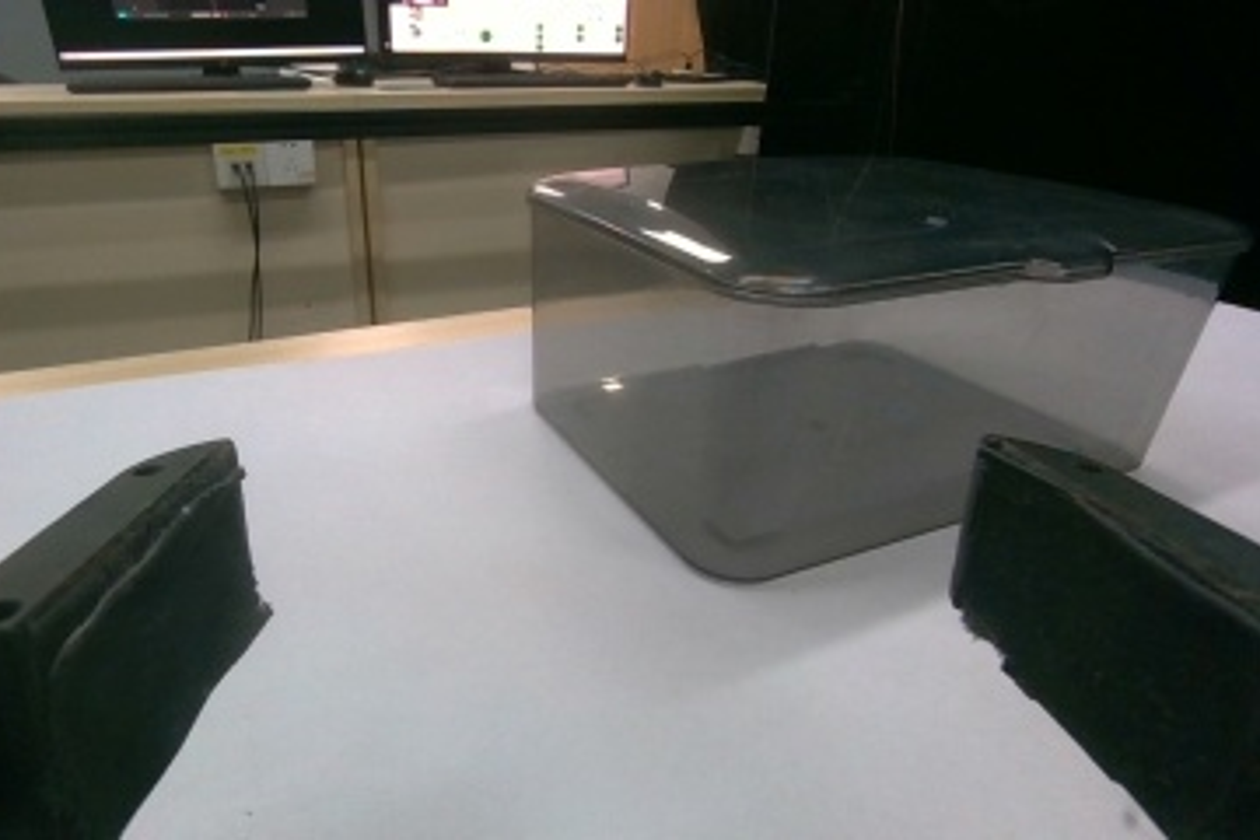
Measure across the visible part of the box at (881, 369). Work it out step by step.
Actual span ≈ 25.7 cm
Opposite edges: (533, 369), (1184, 369)
Apparent span = 1184 - 533 = 651 px
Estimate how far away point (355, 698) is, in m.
0.205
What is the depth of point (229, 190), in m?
1.333
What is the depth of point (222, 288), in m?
1.401
